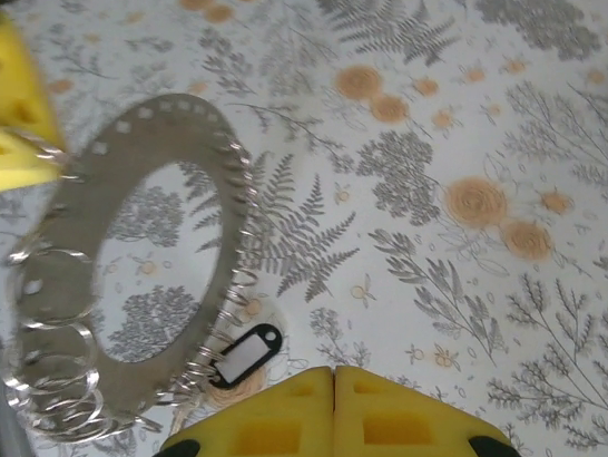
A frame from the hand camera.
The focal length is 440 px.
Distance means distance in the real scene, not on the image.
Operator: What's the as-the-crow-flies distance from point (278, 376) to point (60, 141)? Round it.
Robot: 18 centimeters.
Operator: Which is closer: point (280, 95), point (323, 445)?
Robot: Point (323, 445).
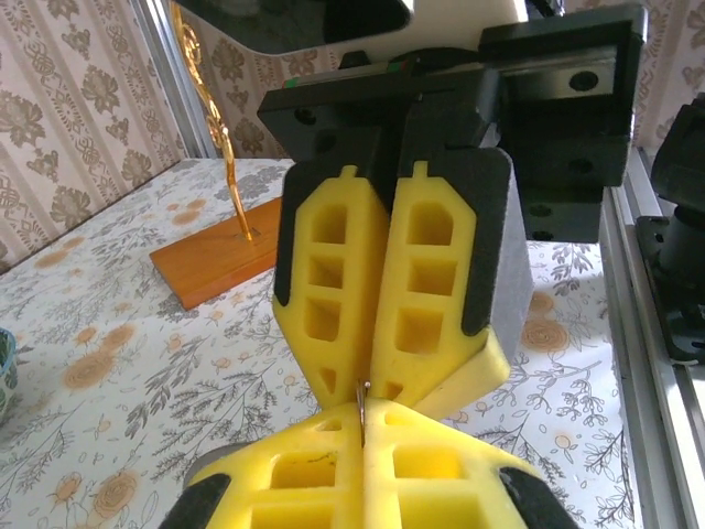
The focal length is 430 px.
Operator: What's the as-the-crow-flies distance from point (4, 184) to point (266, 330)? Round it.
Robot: 45 centimeters.
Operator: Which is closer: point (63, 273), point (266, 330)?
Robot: Point (266, 330).
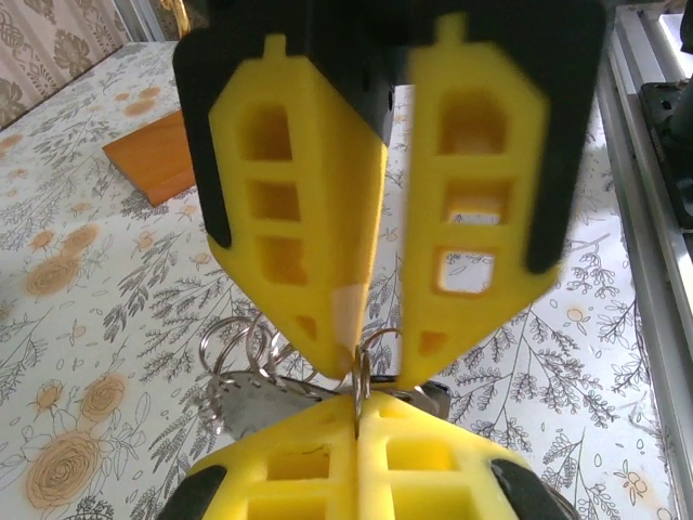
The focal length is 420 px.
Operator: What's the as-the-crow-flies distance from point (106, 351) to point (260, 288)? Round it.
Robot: 26 centimeters.
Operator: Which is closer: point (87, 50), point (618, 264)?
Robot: Point (618, 264).
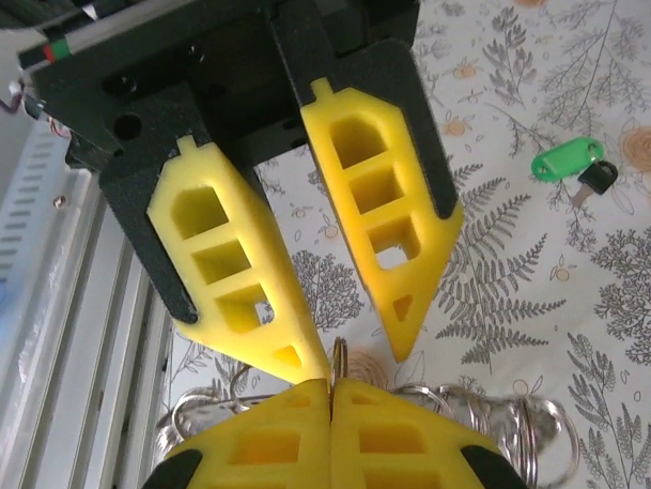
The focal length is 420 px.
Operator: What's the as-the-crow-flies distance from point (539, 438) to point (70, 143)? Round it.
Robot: 38 centimeters.
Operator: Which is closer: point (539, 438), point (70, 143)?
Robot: Point (539, 438).
